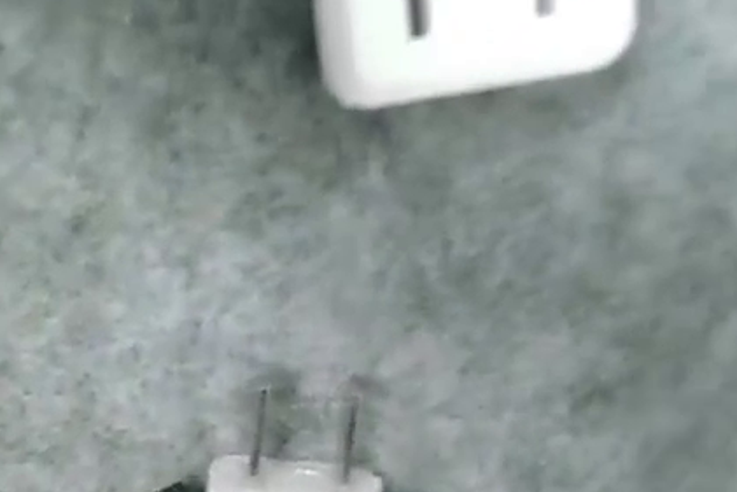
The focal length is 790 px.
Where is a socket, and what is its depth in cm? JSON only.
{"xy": [473, 6], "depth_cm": 7.3}
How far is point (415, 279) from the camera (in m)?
0.11
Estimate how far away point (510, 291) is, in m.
0.11
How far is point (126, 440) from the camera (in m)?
0.12
